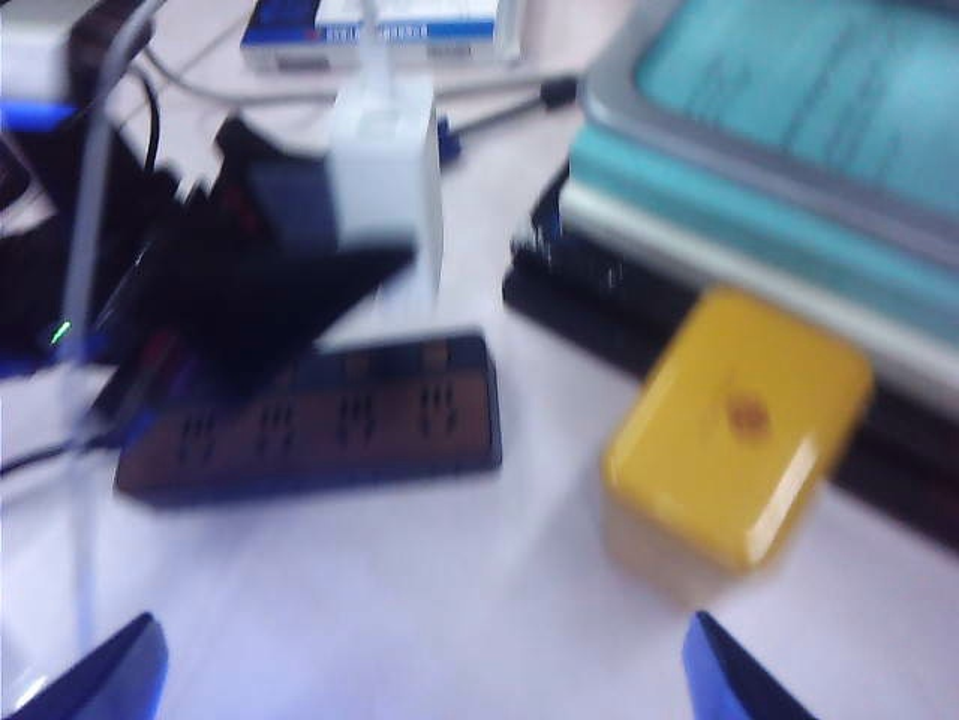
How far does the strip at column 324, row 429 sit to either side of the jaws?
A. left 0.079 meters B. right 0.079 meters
A
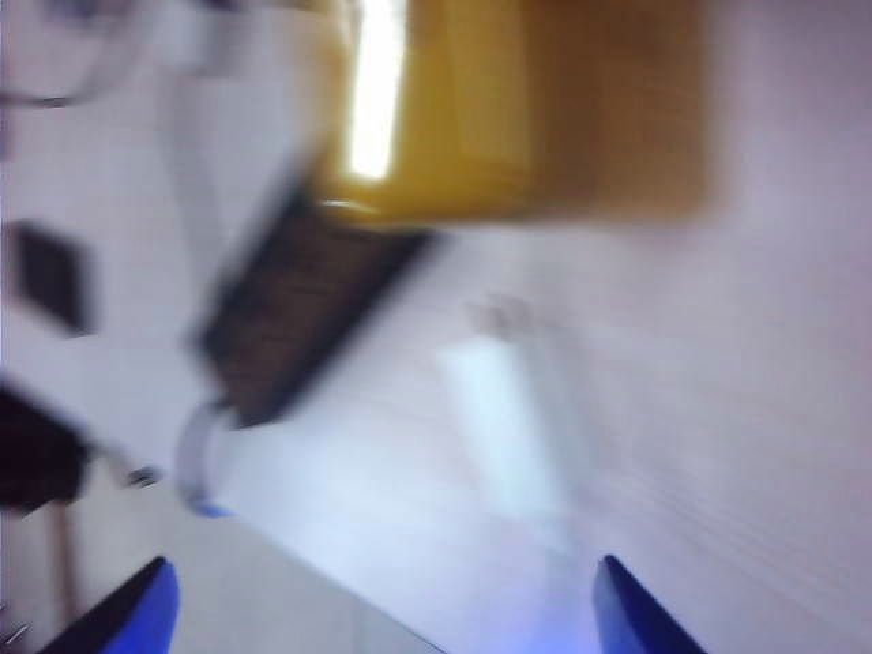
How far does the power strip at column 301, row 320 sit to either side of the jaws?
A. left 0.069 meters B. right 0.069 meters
A
